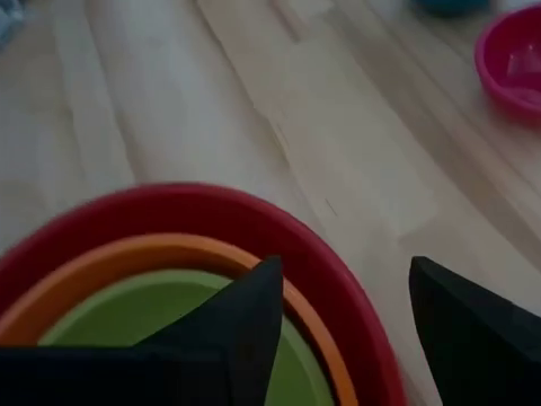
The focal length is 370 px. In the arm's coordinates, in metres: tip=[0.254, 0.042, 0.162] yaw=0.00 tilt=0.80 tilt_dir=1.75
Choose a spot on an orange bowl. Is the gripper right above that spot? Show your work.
Orange bowl: pixel (141, 254)
Going straight down, the gripper lands at: (359, 304)
Offset right in the image ≈ -0.129 m
Offset up in the image ≈ 0.033 m
Image right, in the arm's axes = (cos(yaw), sin(yaw)) = (cos(0.00), sin(0.00)) = (1.000, 0.000)
Image up, in the arm's axes = (-sin(yaw), cos(yaw)) = (0.000, 1.000)
Move = offset right · image right + offset up · image up = -0.129 · (1.000, 0.000) + 0.033 · (0.000, 1.000) = (-0.129, 0.033) m
Goal = tip + move = (0.254, 0.042) + (-0.129, 0.033) = (0.125, 0.075) m
Length of the move = √((-0.129)² + 0.033²) = 0.133 m
Lined up (within 0.02 m)? 0.133 ≥ 0.02, so no
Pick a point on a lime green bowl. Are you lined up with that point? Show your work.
Lime green bowl: pixel (139, 305)
Going straight down, the gripper lands at: (359, 304)
Offset right in the image ≈ -0.135 m
Offset up in the image ≈ 0.006 m
Image right, in the arm's axes = (cos(yaw), sin(yaw)) = (cos(0.00), sin(0.00)) = (1.000, 0.000)
Image up, in the arm's axes = (-sin(yaw), cos(yaw)) = (0.000, 1.000)
Move = offset right · image right + offset up · image up = -0.135 · (1.000, 0.000) + 0.006 · (0.000, 1.000) = (-0.135, 0.006) m
Goal = tip + move = (0.254, 0.042) + (-0.135, 0.006) = (0.119, 0.048) m
Length of the move = √((-0.135)² + 0.006²) = 0.135 m
Lined up (within 0.02 m)? 0.135 ≥ 0.02, so no
